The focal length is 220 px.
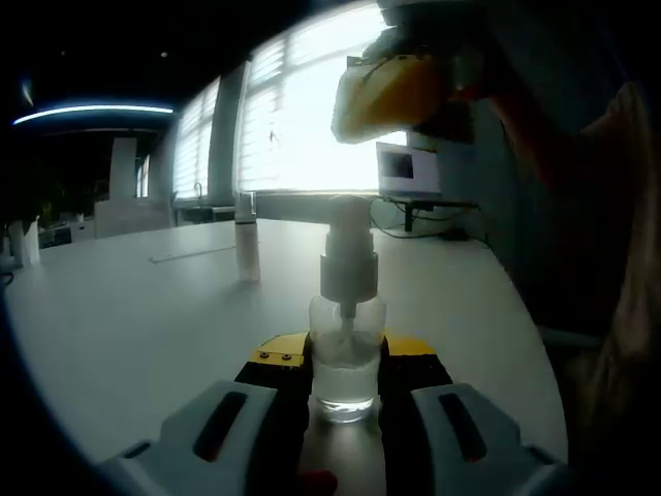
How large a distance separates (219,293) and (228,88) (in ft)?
9.93

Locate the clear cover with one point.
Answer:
[246,208]

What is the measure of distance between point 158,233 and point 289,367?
96.7cm

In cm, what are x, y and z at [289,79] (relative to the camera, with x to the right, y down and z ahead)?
(-43.0, -145.3, 155.9)

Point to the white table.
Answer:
(125,320)

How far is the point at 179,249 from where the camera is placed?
439 mm

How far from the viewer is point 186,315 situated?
6.87 inches

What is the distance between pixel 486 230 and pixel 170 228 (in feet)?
4.90

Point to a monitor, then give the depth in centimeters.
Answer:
[408,171], 91.5 centimeters

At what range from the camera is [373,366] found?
82 mm

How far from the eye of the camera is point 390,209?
120.2 centimetres

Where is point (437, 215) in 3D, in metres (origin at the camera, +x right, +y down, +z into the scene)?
(0.511, -0.126, 1.036)

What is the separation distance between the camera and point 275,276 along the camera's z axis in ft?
1.02

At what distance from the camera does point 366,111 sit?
6.7 cm

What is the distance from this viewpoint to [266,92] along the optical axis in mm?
1733

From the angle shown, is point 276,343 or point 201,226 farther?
point 201,226

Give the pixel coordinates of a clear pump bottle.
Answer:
(346, 336)

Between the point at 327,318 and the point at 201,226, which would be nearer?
the point at 327,318

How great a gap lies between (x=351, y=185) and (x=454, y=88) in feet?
4.43

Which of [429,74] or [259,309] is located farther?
[259,309]

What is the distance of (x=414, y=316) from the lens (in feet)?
0.65
